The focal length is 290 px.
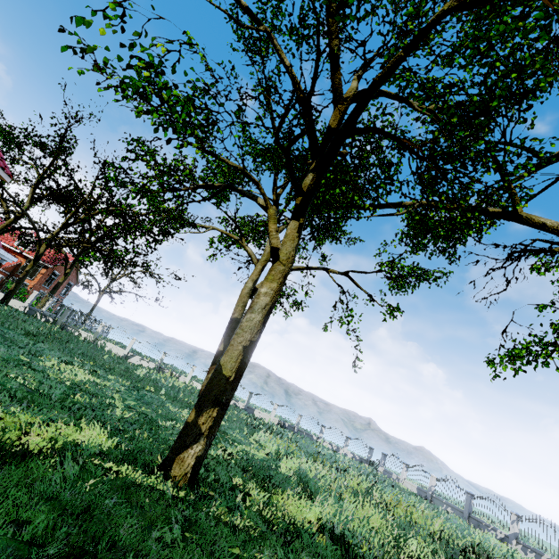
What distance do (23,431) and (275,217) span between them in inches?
324

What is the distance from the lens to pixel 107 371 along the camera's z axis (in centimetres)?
1639

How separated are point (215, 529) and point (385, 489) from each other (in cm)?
1773

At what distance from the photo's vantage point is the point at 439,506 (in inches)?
862

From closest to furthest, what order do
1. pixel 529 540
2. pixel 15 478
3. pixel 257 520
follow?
pixel 15 478, pixel 257 520, pixel 529 540

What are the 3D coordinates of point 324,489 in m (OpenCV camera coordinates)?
(1.47, 6.97, 9.39)

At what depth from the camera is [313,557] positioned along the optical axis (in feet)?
17.3

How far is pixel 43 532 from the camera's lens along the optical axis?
9.90 feet

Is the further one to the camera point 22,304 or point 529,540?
point 529,540

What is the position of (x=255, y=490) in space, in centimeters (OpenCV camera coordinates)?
(-64, 554, 744)

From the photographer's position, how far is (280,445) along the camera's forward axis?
1616cm

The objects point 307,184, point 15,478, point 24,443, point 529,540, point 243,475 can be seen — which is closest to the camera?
point 15,478

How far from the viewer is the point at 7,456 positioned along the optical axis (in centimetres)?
388

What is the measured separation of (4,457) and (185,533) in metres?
2.87

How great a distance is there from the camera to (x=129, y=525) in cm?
362

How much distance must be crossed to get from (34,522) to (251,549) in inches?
124

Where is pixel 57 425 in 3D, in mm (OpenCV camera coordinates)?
(-4661, 3067, 5950)

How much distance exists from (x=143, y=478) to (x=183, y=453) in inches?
33.9

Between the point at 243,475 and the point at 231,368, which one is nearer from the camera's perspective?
the point at 231,368

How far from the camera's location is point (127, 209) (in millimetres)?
26895

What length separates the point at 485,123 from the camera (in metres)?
10.5

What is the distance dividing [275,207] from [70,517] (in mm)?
27019

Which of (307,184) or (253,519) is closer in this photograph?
(253,519)
